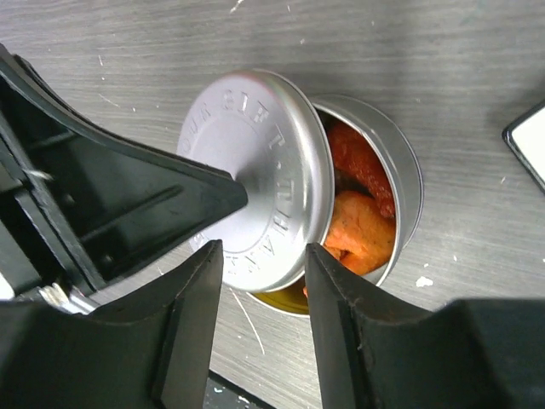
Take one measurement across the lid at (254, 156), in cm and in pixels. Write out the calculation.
Actual size ≈ 12.2 cm
Edge pixels: (242, 70), (273, 289)
Apparent size = √((273 − 242)² + (289 − 70)²) = 221 px
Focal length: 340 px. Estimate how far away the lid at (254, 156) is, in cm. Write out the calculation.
Distance = focal length × actual size / apparent size = 340 × 12.2 / 221 = 18.8 cm
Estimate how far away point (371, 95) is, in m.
0.213
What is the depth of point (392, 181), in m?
0.162
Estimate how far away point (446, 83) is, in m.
0.190
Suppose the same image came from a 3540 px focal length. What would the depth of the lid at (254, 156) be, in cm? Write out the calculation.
Distance = focal length × actual size / apparent size = 3540 × 12.2 / 221 = 195.4 cm
